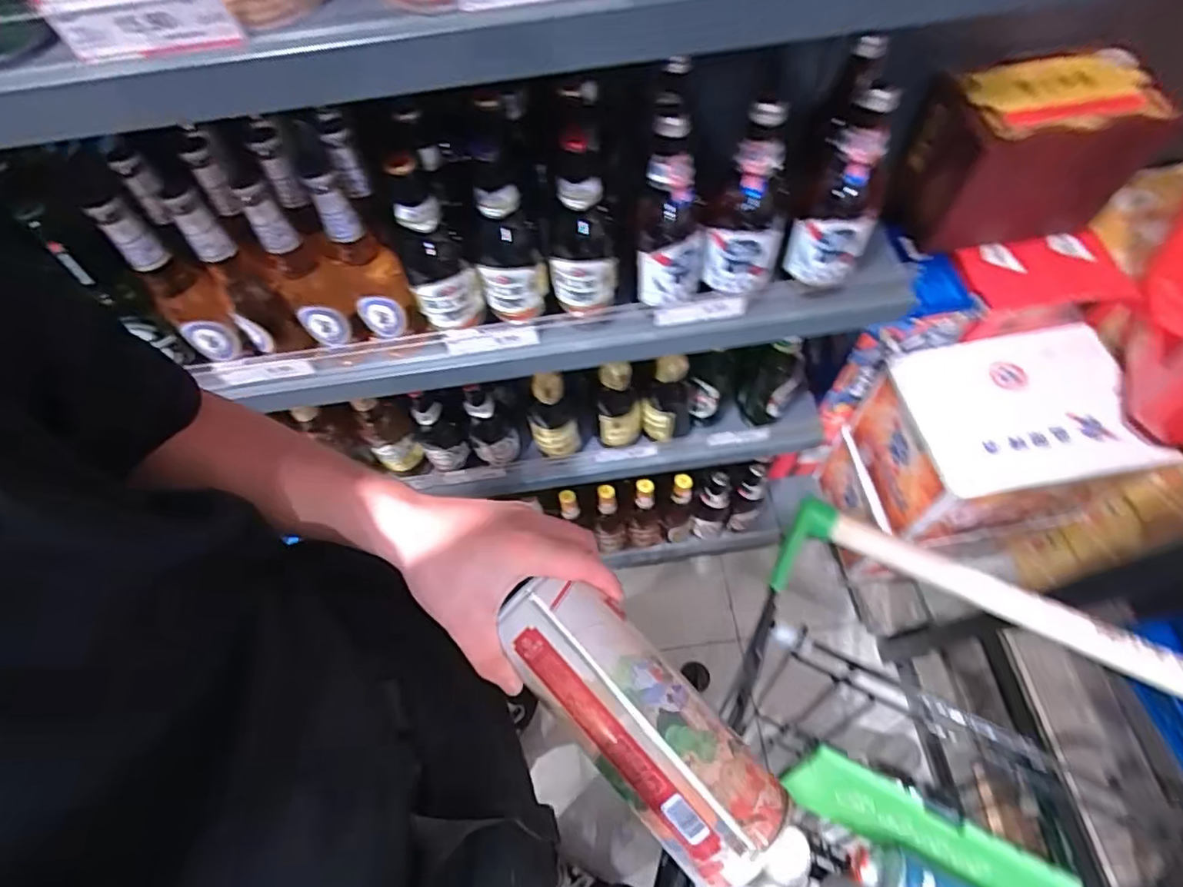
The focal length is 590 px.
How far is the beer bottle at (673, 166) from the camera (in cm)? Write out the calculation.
Opposite edges: (662, 64), (675, 304)
True size ≈ 23.3 cm
Size in pixels = √((675 − 662)² + (304 − 64)²) = 240 px
Depth = focal length × true size / size in pixels = 590 × 23.3 / 240 = 57.3 cm
